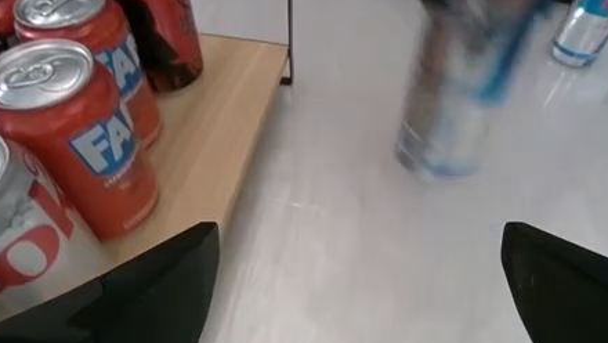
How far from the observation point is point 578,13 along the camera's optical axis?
451 mm

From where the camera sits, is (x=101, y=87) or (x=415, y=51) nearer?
(x=101, y=87)

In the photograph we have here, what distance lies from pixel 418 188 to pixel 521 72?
0.692 ft

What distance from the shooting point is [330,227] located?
362mm

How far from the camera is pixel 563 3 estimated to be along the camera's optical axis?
1.831 ft

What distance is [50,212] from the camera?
20.8 centimetres

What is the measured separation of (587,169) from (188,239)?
0.42 meters

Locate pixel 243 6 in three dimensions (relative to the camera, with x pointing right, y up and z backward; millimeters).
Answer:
(-74, 205, -553)

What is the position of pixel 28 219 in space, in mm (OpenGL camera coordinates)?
(-119, -21, -196)

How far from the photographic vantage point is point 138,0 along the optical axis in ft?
1.03

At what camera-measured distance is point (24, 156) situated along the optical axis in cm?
20.1

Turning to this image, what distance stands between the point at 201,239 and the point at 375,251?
0.888 feet

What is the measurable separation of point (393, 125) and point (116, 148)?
265mm

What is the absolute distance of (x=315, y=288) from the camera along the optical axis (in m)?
0.33

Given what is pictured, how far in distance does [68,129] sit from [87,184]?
3.8 centimetres

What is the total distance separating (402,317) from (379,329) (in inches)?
0.77

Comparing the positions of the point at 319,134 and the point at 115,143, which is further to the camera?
the point at 319,134

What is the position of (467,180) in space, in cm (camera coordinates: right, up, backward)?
(14.5, -0.8, -39.1)

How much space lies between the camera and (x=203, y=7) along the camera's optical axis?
55.0 cm

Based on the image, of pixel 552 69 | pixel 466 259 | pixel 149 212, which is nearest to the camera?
pixel 149 212

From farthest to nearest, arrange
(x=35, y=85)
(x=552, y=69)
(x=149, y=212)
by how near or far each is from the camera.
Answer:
(x=552, y=69) > (x=149, y=212) > (x=35, y=85)

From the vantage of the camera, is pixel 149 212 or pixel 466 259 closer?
pixel 149 212

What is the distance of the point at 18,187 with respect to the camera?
0.19 metres
